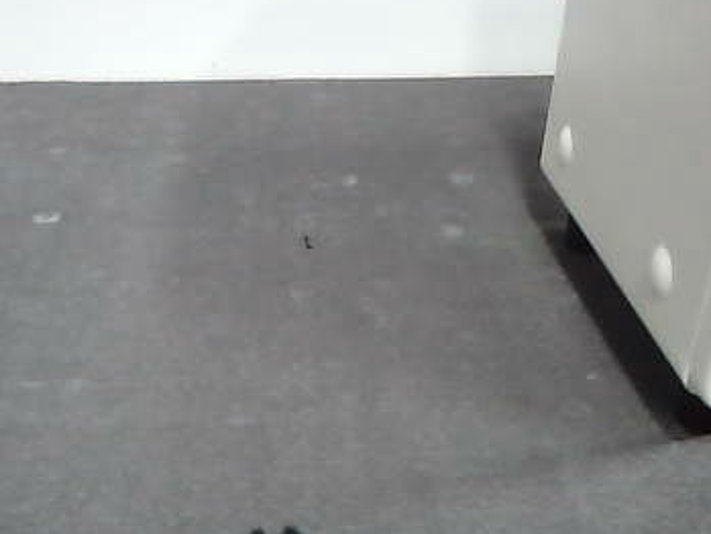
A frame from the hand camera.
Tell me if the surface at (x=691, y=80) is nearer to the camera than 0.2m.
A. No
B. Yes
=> A
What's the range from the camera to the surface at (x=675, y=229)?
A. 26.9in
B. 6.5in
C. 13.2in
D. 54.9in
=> C
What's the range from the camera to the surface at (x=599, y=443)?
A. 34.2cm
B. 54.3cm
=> A
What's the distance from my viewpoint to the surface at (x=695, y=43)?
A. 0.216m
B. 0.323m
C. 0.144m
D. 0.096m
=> B
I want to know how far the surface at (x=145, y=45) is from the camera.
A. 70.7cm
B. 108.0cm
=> A
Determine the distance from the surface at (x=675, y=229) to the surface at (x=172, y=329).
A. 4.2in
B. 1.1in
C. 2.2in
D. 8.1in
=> D
